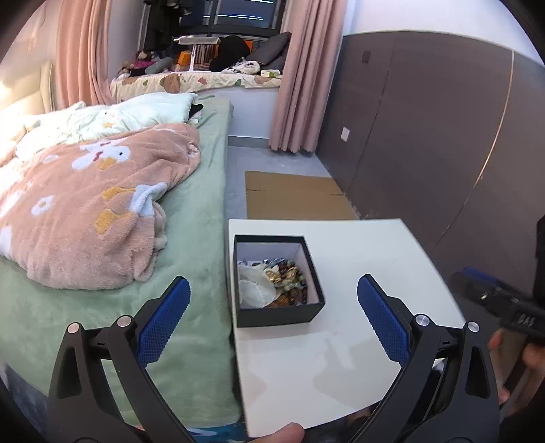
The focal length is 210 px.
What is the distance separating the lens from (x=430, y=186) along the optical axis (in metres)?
0.705

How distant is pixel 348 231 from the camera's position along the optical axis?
437 millimetres

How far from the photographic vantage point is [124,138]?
1.403ft

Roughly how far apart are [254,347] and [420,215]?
887 mm

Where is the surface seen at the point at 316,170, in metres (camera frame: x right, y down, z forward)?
(0.360, -0.391, 1.661)

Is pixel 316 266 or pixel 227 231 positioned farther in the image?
pixel 227 231

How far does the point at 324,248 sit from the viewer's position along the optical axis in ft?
1.275

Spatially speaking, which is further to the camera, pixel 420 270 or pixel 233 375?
pixel 420 270

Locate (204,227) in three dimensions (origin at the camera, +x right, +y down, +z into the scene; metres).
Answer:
(-0.129, 0.016, 0.382)

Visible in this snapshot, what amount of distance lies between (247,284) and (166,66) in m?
2.379

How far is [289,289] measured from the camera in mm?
265

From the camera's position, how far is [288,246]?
32.1 centimetres

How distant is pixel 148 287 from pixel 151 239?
0.078m

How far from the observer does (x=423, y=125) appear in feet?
2.299

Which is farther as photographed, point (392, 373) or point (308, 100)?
point (308, 100)

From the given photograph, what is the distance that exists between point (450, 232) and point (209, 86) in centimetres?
182.6

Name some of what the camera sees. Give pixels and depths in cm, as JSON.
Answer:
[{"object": "white table", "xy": [354, 368], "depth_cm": 21.6}, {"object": "black open box", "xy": [278, 315], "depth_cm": 23.3}, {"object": "dark wall panel", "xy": [426, 136], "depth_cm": 69.9}, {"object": "bed", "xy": [112, 307], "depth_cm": 21.9}]

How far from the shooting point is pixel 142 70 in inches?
56.22
